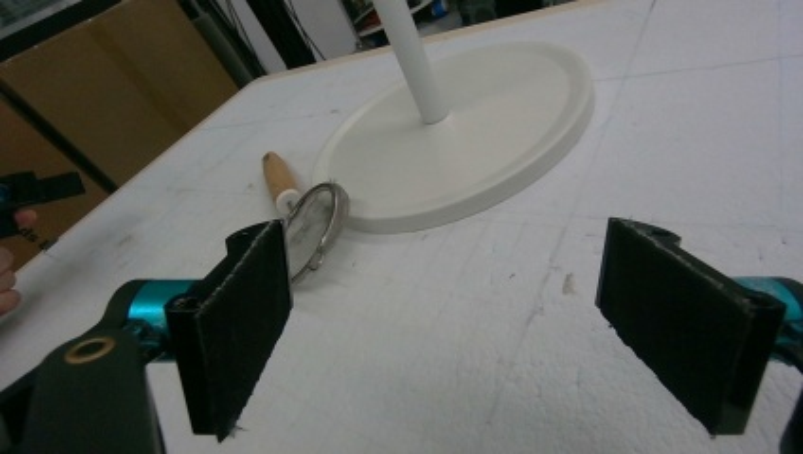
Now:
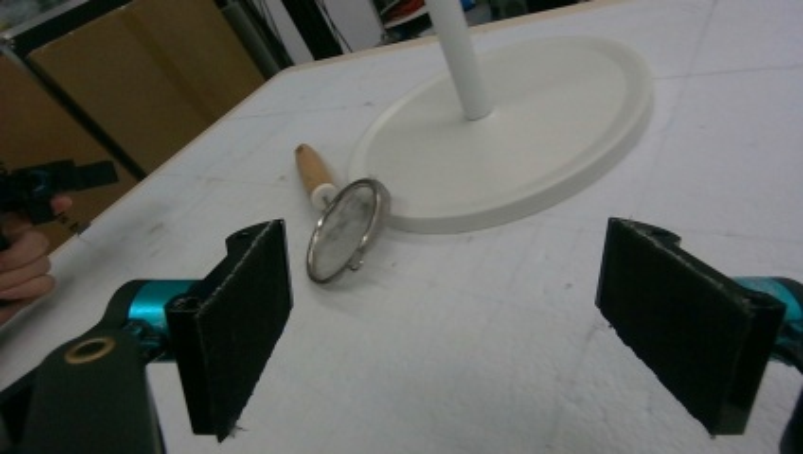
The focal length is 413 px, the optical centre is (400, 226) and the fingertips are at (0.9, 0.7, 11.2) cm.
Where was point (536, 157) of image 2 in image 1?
[486, 157]
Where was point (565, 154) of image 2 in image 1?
[511, 153]
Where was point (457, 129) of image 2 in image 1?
[415, 133]
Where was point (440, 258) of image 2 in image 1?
[396, 255]
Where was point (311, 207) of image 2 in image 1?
[277, 212]
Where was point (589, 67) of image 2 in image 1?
[537, 71]
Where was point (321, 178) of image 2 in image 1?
[285, 184]
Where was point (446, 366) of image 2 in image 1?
[399, 356]
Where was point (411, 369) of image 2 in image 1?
[367, 361]
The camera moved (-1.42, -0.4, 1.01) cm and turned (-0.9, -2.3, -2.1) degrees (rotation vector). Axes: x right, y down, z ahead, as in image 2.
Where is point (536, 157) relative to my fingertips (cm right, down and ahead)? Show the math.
Match in image 1: (486, 157)
Lens distortion: small
Without the rotation = (486, 157) rotated by (0.9, 2.3, 2.1) degrees = (506, 153)
Disparity in x = 506 - 536 = -30 px
Pixels from centre = 506 - 400 = 106 px
Depth = (focal length × move right - pixels from centre × move ahead) / disparity = (413 × (-1.42) - 106 × 1.01) / (-30) = (-586.46 - 107.06) / (-30) = -693.52 / (-30) = 23.1 cm
Right of the camera = (x - centre x) × depth / focal length = (536 - 400) × 23.1 / 413 = 7.6 cm
Down from the camera = (y - centre y) × depth / focal length = (157 - 226) × 23.1 / 413 = -3.9 cm
From the fingertips = (right, down, depth) - fingertips = (7.6, -3.9, 23.1) - (0.9, 0.7, 11.2) = (6.7, -4.6, 11.9) cm
Between the fingers? no
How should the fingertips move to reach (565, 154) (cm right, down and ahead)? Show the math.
Match in image 1: (511, 153)
Lens distortion: small
Without the rotation = (511, 153) rotated by (0.9, 2.3, 2.1) degrees = (532, 150)
Disparity in x = 532 - 565 = -33 px
Pixels from centre = 532 - 400 = 132 px
Depth = (focal length × move right - pixels from centre × move ahead) / disparity = (413 × (-1.42) - 132 × 1.01) / (-33) = (-586.46 - 133.32) / (-33) = -719.78 / (-33) = 21.8 cm
Right of the camera = (x - centre x) × depth / focal length = (565 - 400) × 21.8 / 413 = 8.7 cm
Down from the camera = (y - centre y) × depth / focal length = (154 - 226) × 21.8 / 413 = -3.8 cm
From the fingertips = (right, down, depth) - fingertips = (8.7, -3.8, 21.8) - (0.9, 0.7, 11.2) = (7.8, -4.5, 10.6) cm
Between the fingers? no
